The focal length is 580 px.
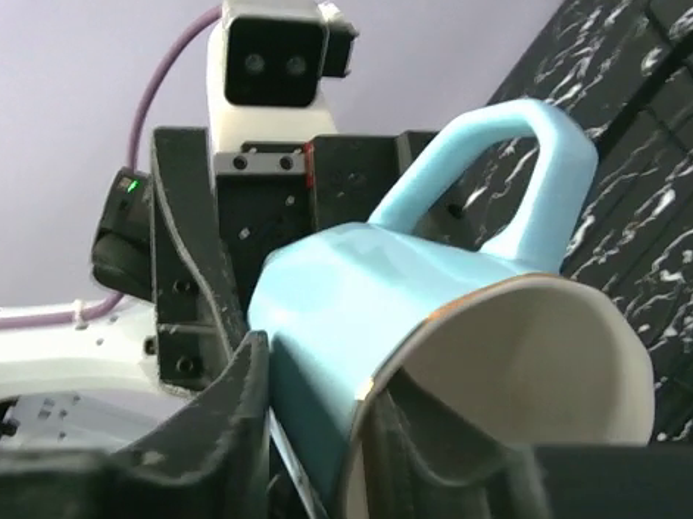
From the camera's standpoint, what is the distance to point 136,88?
2.241 feet

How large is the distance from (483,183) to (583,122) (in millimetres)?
134

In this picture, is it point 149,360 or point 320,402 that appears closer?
point 320,402

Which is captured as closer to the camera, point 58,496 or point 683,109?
point 58,496

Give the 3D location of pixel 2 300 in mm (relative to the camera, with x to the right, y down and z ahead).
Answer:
(-439, 52, 714)

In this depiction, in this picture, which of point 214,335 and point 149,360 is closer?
point 214,335

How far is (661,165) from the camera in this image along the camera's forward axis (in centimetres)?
53.4

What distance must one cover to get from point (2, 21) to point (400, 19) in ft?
1.554

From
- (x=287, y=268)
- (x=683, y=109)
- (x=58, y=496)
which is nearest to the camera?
(x=58, y=496)

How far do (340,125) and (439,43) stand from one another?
0.574ft

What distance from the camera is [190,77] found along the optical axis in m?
0.700

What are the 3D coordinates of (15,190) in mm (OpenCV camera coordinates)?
(-398, -83, 678)

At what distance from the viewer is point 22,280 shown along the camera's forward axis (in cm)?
71.3

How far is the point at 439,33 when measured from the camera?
78.4 centimetres

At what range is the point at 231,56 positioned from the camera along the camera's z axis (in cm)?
23.3

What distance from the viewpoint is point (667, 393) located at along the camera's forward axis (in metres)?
0.426

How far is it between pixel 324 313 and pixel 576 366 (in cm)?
5.9

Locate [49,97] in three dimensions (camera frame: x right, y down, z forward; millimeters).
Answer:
(-345, -188, 657)

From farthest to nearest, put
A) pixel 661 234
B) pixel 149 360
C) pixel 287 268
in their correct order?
1. pixel 661 234
2. pixel 149 360
3. pixel 287 268

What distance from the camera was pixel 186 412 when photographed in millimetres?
90

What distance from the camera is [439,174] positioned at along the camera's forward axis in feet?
0.491

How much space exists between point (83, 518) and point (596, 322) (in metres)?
0.112

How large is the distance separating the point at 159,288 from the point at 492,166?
583 mm
